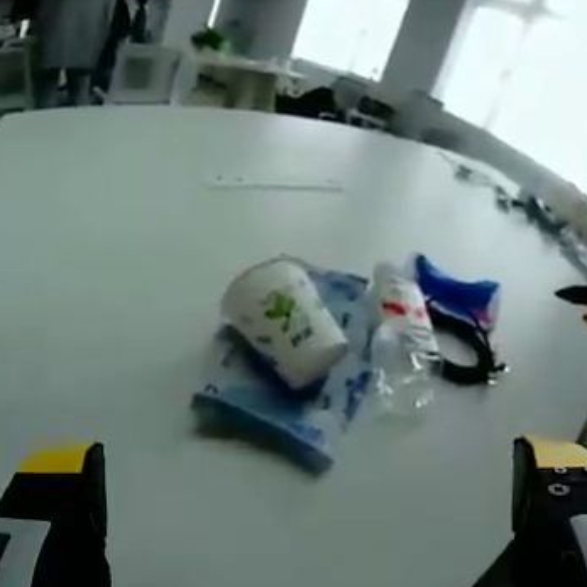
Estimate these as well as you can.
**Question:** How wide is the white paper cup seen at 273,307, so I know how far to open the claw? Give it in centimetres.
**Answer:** 5.9 centimetres

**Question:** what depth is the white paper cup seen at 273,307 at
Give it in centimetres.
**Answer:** 24.7 centimetres

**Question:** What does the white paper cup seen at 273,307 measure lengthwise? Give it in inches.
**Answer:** 3.6 inches

